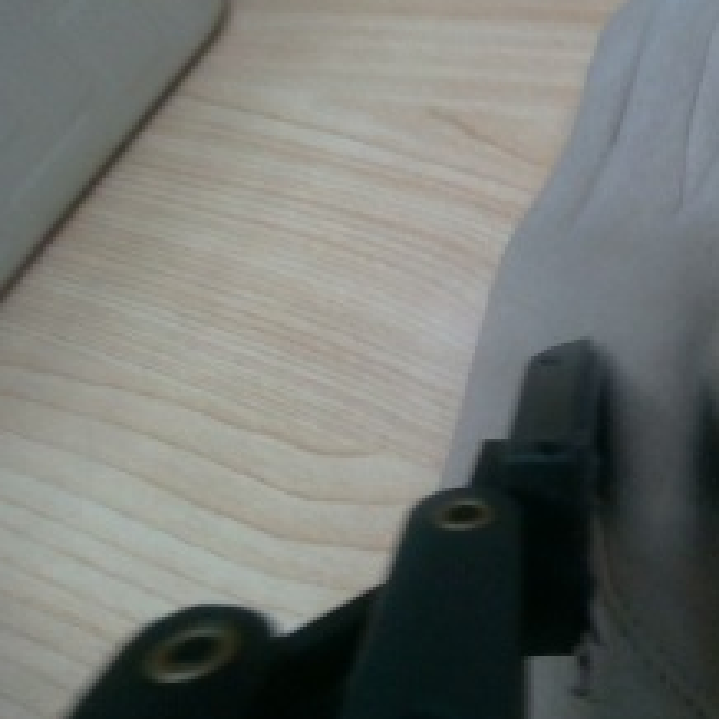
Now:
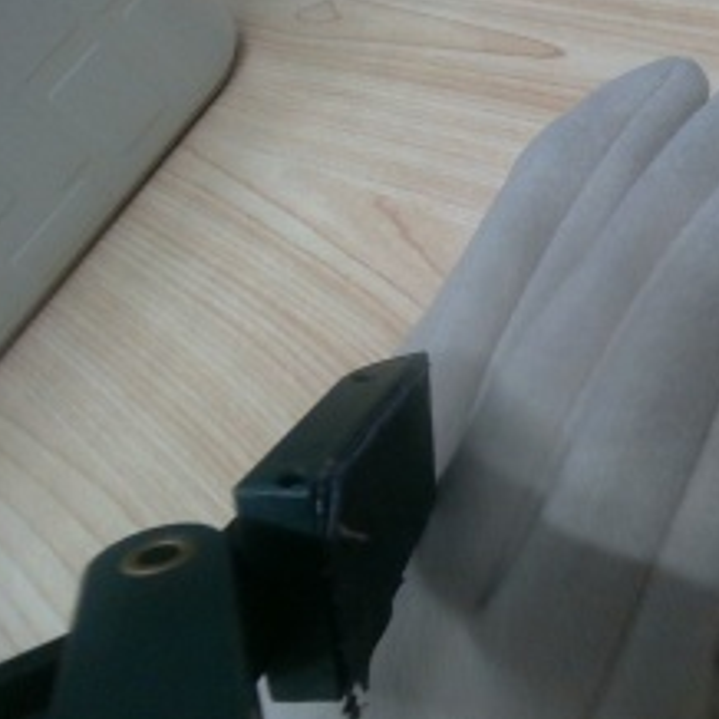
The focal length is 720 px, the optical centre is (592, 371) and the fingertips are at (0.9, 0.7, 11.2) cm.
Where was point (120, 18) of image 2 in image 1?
out of view
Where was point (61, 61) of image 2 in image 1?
out of view
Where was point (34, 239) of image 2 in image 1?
[34, 175]
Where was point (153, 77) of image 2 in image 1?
[154, 17]
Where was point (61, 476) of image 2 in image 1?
[120, 404]
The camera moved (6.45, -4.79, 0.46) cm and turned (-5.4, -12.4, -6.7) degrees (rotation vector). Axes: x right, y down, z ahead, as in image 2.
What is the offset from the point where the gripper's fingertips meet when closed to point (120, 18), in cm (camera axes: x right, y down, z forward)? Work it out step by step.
In image 1: out of view, so can't triangulate
Depth by eye ≈ 20.3 cm
Right of the camera ≈ -13.5 cm
Down from the camera ≈ -10.1 cm
From the fingertips = (right, down, depth) - fingertips = (-13.5, -10.1, 20.3) - (0.9, 0.7, 11.2) = (-14.4, -10.8, 9.1) cm
Would closing now pinch that exact spot? no
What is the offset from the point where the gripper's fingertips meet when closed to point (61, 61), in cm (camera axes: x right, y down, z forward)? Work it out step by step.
In image 1: out of view, so can't triangulate
Depth by eye ≈ 19.5 cm
Right of the camera ≈ -14.6 cm
Down from the camera ≈ -8.5 cm
From the fingertips = (right, down, depth) - fingertips = (-14.6, -8.5, 19.5) - (0.9, 0.7, 11.2) = (-15.5, -9.2, 8.3) cm
Would closing now pinch that exact spot? no
